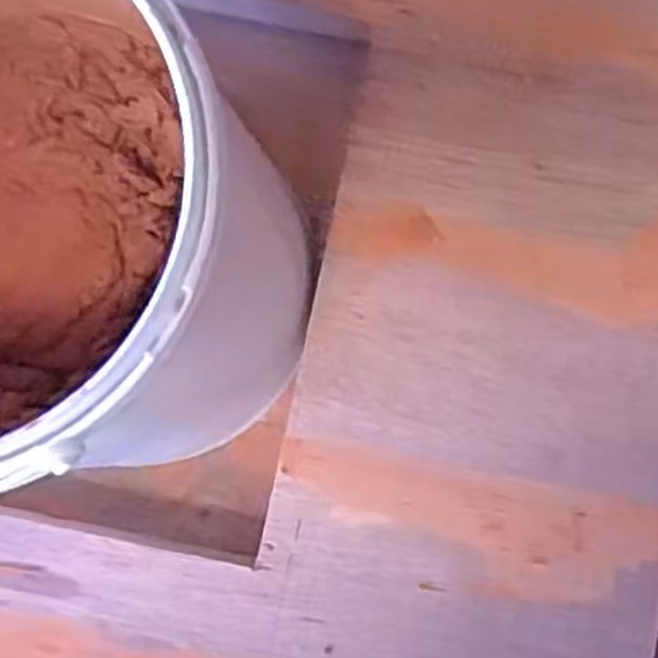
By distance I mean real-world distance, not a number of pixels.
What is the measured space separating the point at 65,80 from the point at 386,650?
0.269m

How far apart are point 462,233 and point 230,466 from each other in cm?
15.9

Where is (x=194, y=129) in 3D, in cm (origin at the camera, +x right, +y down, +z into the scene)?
(-3.6, -5.6, 26.1)

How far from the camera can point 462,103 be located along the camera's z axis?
40.9cm

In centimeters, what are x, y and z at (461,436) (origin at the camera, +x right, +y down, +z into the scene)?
(6.0, 4.9, 38.8)

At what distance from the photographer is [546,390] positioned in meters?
0.385

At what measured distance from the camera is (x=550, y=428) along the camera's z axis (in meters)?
0.383

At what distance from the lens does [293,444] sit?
0.401 metres

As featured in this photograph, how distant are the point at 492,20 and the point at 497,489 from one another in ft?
0.713

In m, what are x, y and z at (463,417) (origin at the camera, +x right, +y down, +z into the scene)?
(0.062, 0.040, 0.389)

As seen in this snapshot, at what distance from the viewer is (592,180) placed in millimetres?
392

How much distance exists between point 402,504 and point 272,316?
112 mm

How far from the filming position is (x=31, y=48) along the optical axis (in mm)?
366

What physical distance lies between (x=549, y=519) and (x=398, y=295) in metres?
0.122

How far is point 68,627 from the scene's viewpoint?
406 mm

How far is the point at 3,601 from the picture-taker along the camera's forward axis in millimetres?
416

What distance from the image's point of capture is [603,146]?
15.47 inches

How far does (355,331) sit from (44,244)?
13.1 cm
